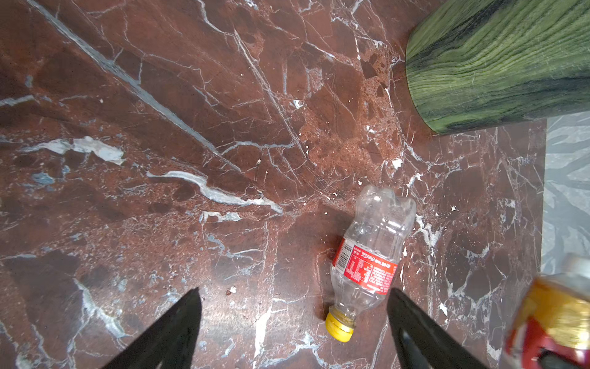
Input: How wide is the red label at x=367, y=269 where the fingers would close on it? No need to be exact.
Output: I'd say 3 cm.
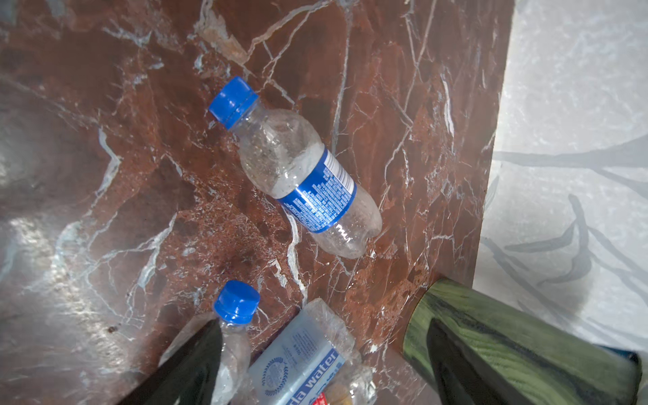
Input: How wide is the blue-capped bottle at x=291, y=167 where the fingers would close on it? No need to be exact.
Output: I'd say 5 cm.
